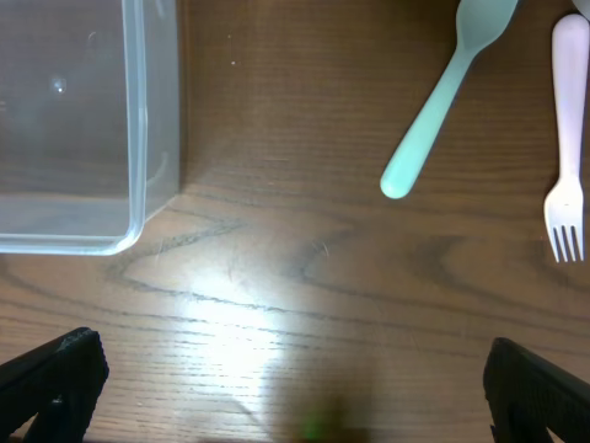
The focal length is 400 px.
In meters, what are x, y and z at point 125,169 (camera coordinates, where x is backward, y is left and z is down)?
(-0.285, 0.122, -0.038)

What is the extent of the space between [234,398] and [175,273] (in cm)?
11.3

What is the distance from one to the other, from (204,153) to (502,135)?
0.205m

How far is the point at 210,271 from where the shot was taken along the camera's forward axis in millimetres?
300

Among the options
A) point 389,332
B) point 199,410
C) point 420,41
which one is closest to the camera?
point 420,41

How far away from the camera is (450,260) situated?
0.291m

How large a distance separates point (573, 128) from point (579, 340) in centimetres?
15.7

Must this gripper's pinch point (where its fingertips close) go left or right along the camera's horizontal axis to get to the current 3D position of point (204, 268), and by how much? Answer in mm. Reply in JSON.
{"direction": "left", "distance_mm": 67}

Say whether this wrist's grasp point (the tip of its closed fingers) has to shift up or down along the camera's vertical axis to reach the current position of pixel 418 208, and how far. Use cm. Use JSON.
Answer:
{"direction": "up", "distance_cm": 4.4}

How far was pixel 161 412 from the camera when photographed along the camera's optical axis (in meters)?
0.328

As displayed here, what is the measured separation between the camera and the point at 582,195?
27.4 centimetres

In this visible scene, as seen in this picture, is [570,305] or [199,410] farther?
[199,410]

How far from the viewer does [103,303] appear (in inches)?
12.18

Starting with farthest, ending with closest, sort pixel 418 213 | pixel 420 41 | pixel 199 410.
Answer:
1. pixel 199 410
2. pixel 418 213
3. pixel 420 41

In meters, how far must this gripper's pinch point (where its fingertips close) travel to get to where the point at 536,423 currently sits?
0.052

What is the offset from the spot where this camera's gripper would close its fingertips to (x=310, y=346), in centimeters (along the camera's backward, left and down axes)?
(-21.5, -1.3, 6.2)

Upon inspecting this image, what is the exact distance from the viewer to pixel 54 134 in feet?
0.924

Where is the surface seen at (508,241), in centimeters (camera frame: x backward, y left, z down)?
(-28.6, -15.2, 1.5)

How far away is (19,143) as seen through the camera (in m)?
0.284

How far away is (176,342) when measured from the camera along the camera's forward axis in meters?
0.314

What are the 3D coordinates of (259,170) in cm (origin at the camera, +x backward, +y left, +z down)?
(-28.3, 2.5, -3.6)

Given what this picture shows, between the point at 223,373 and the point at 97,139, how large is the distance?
20.1 centimetres

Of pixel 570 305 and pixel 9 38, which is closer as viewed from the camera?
pixel 9 38

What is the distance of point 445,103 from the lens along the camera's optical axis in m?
0.266

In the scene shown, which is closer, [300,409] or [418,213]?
[418,213]

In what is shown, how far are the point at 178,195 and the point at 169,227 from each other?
0.084 ft

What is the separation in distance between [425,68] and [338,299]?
17.3 cm
